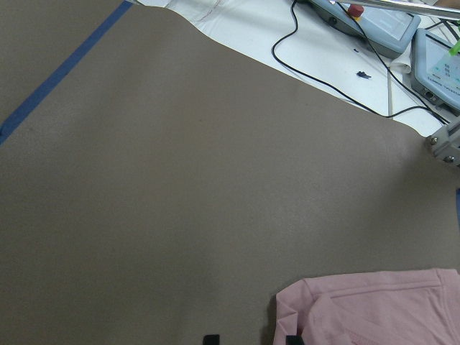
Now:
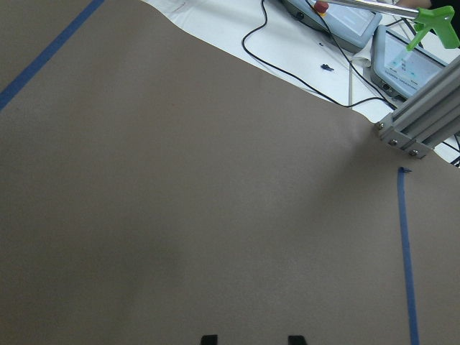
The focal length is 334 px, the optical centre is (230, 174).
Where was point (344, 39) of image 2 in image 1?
[382, 45]
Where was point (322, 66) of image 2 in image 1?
[358, 73]
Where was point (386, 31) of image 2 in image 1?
[426, 35]
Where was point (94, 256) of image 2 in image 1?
[111, 302]
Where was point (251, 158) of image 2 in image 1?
[288, 180]
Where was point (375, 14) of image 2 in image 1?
[413, 16]
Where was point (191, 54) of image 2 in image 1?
[220, 65]
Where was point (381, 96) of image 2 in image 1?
[424, 105]
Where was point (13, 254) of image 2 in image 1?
[19, 300]
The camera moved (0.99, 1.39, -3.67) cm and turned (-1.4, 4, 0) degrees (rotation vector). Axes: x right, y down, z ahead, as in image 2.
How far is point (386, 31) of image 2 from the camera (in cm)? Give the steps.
Match in image 1: (426, 35)
Lens distortion: small
Corrected for the turn = (426, 35) rotated by (1.4, -4, 0) degrees = (398, 31)
Shift in x = 398 − 386 = 12 px
Pixels from centre = 398 − 230 = 168 px
Depth = (focal length × move right − pixels from centre × move ahead) / shift = (334 × 0.99 − 168 × (-3.67)) / 12 = (330.66 − (-616.56)) / 12 = 947.22 / 12 = 78.9 cm
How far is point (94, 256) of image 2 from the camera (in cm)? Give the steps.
Match in image 1: (111, 302)
Lens distortion: small
Corrected for the turn = (111, 302) rotated by (1.4, -4, 0) degrees = (85, 296)
Shift in y = 296 − 256 = 40 px
Pixels from centre = 296 − 174 = 122 px
Depth = (focal length × move down − pixels from centre × move ahead) / shift = (334 × 1.39 − 122 × (-3.67)) / 40 = (464.26 − (-447.74)) / 40 = 912 / 40 = 22.8 cm
